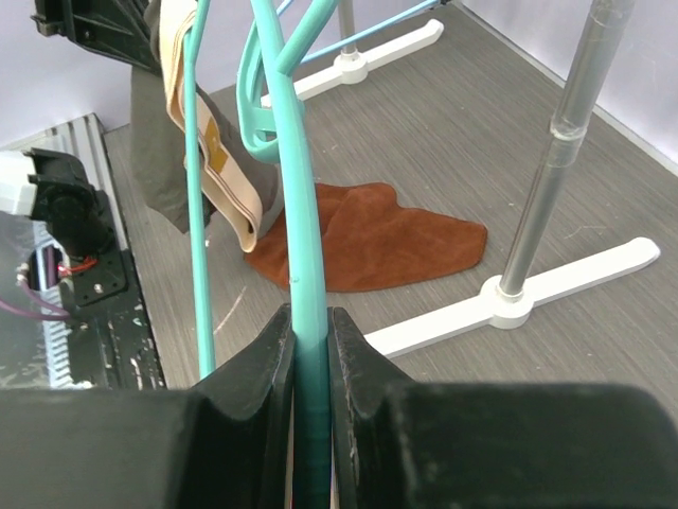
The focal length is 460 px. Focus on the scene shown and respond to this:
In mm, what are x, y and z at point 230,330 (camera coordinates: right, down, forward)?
(-133, 92, 553)

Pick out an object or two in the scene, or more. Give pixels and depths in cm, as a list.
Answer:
- underwear (153, 137): 40.1 cm

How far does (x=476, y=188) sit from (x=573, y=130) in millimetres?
316

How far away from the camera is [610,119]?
27.22 inches

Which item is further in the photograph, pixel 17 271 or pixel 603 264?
pixel 17 271

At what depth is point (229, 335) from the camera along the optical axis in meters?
0.549

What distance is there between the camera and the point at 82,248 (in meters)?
0.594

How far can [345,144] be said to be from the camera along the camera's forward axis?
71.3cm

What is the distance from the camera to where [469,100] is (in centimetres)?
74.2

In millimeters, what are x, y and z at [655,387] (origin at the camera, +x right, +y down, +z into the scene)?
(322, 136, 475)

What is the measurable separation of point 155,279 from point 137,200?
0.155 meters

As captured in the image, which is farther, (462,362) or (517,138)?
(517,138)

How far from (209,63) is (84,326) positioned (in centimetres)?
51.7

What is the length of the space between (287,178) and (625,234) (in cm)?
58.4

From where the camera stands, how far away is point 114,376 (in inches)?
20.79

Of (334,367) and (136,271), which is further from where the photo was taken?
(136,271)

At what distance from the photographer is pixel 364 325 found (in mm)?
541

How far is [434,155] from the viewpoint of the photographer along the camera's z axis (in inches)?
26.85
